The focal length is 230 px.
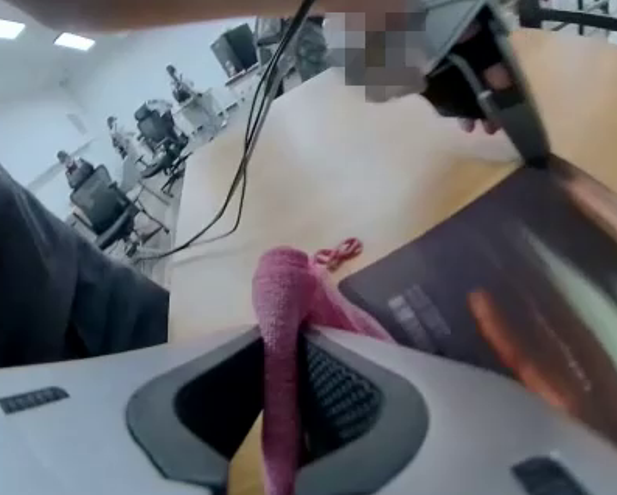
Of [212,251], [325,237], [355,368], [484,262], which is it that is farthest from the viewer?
[212,251]

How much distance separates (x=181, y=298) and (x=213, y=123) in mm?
3733

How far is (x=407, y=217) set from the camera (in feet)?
0.557

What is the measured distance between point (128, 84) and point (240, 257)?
14.756 feet

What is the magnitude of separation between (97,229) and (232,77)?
2.196m

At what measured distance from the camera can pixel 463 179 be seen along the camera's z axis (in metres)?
0.165

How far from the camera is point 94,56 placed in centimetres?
207.7

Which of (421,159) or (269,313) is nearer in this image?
(269,313)

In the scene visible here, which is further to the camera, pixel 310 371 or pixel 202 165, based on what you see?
pixel 202 165

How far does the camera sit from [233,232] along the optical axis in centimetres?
25.2

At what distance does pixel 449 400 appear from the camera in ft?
0.169

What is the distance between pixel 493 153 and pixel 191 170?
531mm

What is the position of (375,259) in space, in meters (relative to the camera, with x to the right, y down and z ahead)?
(0.046, 0.009, 0.162)

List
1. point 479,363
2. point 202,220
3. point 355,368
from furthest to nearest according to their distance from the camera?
point 202,220
point 479,363
point 355,368

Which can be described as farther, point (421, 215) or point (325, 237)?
point (325, 237)

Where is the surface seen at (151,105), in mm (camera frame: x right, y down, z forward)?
(-2005, -1786, 2246)

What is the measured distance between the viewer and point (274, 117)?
44.3 centimetres

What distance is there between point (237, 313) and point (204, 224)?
0.522 feet

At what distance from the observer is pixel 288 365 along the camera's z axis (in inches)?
3.69

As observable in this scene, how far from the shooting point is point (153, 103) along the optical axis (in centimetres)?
228.2

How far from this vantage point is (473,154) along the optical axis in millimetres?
173

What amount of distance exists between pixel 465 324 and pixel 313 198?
166 millimetres

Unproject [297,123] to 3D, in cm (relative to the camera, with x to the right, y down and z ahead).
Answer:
(-1.6, -21.2, 36.6)
